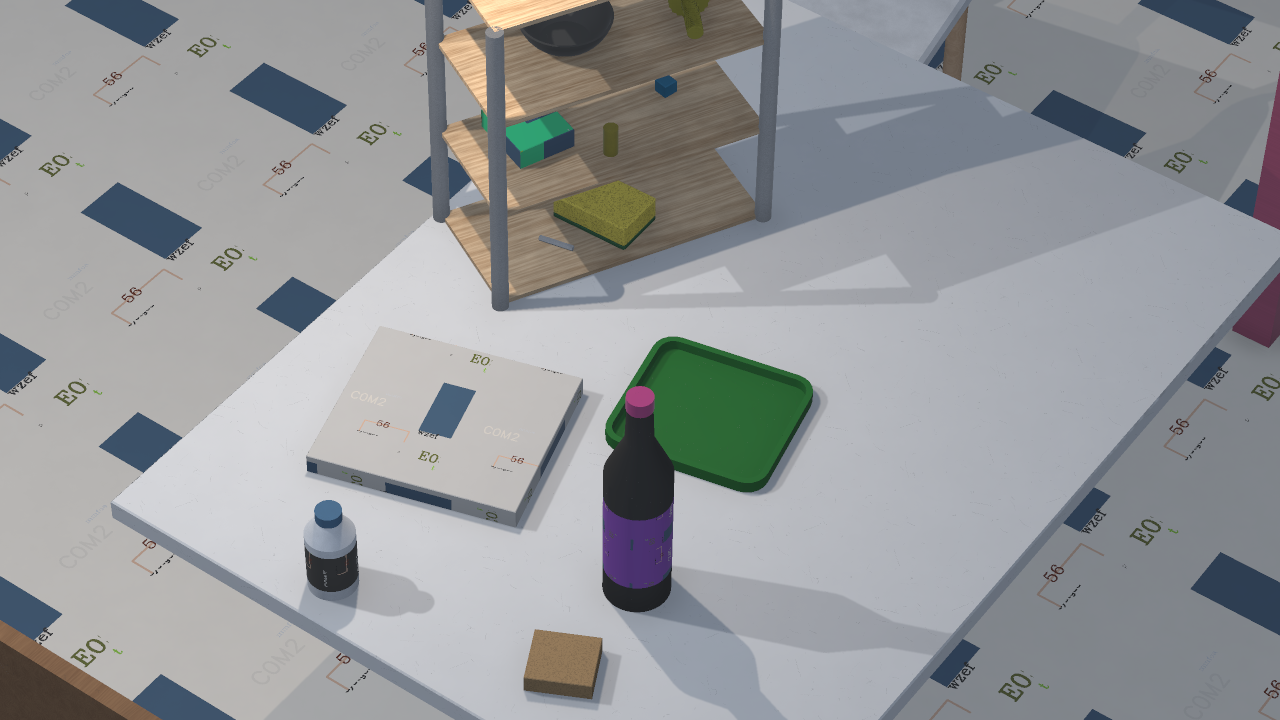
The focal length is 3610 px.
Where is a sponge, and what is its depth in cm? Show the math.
Location: (609, 212)
Edge pixels: (592, 234), (618, 181)
Apparent size = sqrt((618 - 592)^2 + (234 - 181)^2) = 59 px
True size ≈ 7.5 cm
Depth = focal length * true size / apparent size = 3610 * 7.5 / 59 = 458.9 cm
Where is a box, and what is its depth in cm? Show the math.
Location: (446, 426)
Edge pixels: (340, 396), (551, 453)
Apparent size = sqrt((551 - 340)^2 + (453 - 396)^2) = 219 px
True size ≈ 25.7 cm
Depth = focal length * true size / apparent size = 3610 * 25.7 / 219 = 423.6 cm
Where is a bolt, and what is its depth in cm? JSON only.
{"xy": [690, 15], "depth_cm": 415.8}
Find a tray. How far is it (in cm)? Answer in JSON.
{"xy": [718, 412], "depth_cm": 415.0}
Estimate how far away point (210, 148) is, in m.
5.50
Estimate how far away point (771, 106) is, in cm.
424.3
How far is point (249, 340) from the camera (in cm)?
521.2
